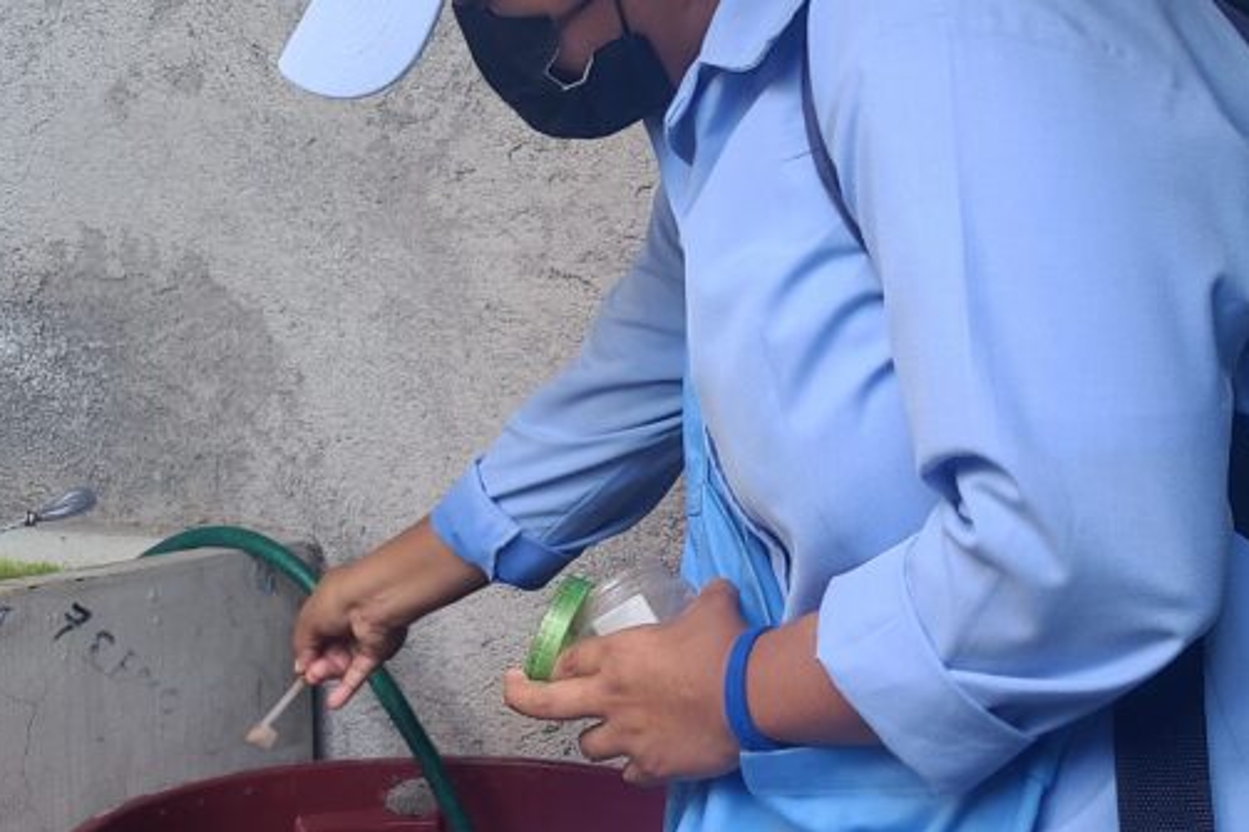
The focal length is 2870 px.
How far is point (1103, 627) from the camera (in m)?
1.594
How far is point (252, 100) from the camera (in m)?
3.021
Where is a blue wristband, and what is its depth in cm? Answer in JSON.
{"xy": [743, 696], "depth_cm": 174.4}
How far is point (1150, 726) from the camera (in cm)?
164.9
